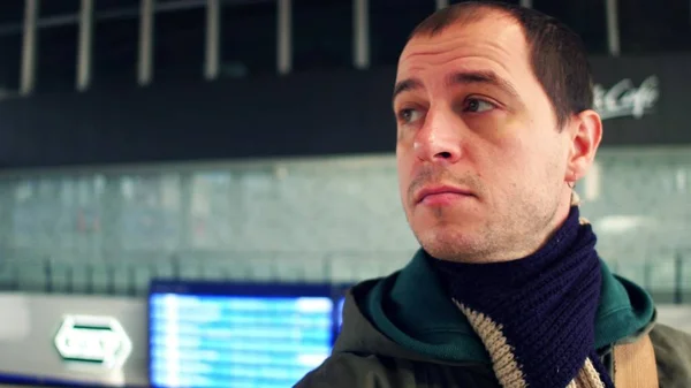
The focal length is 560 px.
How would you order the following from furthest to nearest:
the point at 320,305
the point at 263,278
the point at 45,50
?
the point at 45,50 → the point at 263,278 → the point at 320,305

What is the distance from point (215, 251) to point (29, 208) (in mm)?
3531

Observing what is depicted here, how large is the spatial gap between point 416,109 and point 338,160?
19.5 ft

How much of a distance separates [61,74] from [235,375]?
20.4ft

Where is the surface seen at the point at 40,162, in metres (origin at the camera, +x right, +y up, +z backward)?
(-4.41, 0.45, -8.18)

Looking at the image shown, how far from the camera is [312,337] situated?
4.70 m

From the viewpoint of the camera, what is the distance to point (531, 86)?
41.3 inches

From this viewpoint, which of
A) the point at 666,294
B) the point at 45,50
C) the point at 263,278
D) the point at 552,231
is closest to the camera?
the point at 552,231

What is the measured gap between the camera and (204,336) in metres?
4.96

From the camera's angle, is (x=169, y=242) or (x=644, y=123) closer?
(x=644, y=123)

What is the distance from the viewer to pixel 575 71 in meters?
1.14

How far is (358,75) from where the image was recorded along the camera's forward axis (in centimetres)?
675

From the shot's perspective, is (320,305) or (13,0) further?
(13,0)

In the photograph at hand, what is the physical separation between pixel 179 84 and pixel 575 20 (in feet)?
16.9

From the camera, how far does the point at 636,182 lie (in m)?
7.13

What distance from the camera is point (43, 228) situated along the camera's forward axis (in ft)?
30.1

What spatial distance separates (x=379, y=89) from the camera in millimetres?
6668

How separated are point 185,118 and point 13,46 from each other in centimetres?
402

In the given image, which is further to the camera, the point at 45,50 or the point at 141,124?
the point at 45,50

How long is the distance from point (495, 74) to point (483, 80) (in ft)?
0.08

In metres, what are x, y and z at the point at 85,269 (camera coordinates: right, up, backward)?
(-3.56, -1.04, -7.75)

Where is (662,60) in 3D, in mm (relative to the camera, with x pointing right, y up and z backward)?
(3526, 1484, -6277)

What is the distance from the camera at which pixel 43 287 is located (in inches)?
287
